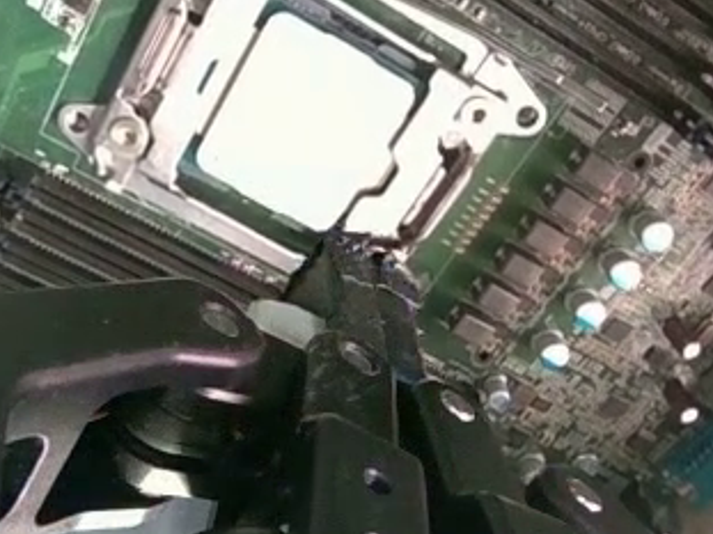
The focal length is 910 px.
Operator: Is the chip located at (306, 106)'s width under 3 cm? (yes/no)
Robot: No
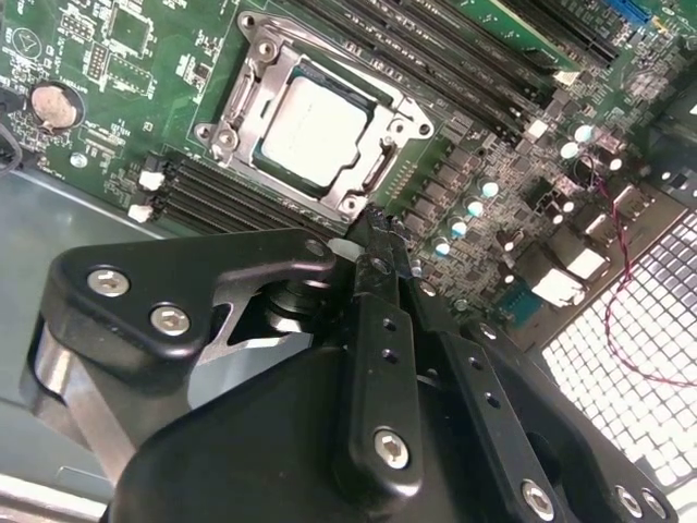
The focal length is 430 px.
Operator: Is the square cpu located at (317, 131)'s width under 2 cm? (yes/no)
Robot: No
